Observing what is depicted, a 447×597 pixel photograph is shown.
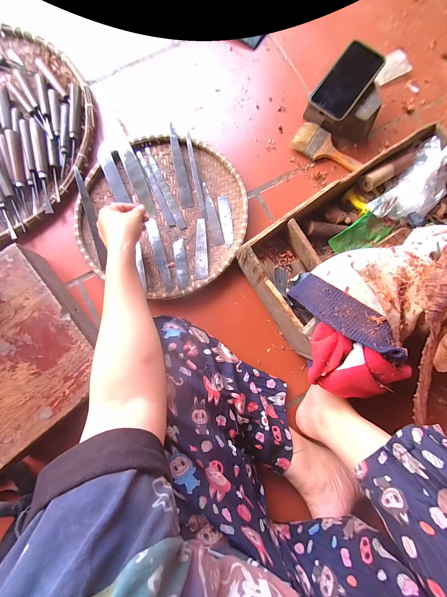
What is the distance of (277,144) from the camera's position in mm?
520

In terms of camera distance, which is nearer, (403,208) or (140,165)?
(403,208)

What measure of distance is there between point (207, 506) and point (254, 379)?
198mm

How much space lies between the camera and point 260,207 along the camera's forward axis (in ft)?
1.656

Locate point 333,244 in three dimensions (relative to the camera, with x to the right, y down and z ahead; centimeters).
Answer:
(20.2, -9.9, 44.4)

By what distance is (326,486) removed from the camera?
38.4 cm

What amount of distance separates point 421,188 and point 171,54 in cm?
59.6

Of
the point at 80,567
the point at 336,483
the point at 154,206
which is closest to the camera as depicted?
the point at 80,567

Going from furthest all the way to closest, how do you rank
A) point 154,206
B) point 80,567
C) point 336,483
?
1. point 154,206
2. point 336,483
3. point 80,567

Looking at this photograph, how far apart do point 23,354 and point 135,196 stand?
35.3 cm

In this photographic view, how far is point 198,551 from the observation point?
21.4cm

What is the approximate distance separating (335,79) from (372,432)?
1.974 ft

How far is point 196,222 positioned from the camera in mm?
500

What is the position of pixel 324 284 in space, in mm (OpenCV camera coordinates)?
(144, -20, 344)

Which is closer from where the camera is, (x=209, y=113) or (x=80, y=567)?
(x=80, y=567)

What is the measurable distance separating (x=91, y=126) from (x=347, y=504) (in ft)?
2.729

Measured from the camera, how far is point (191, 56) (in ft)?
1.794

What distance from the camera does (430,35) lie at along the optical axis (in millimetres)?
546

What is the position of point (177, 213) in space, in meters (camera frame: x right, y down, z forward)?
(-0.096, -0.177, 0.502)

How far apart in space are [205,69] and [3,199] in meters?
0.512

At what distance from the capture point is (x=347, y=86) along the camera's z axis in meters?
0.452

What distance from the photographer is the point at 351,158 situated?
501mm
